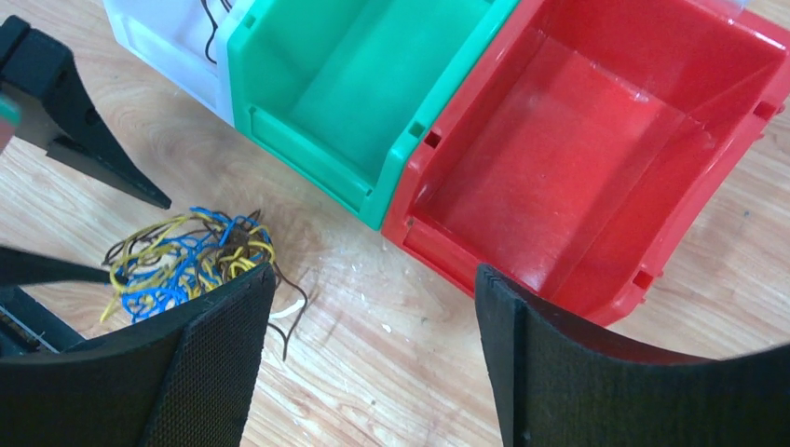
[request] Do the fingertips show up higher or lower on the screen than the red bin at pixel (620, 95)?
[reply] lower
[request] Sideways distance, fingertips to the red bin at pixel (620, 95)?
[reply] 0.151m right
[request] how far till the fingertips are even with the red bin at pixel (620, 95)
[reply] approx. 0.142m
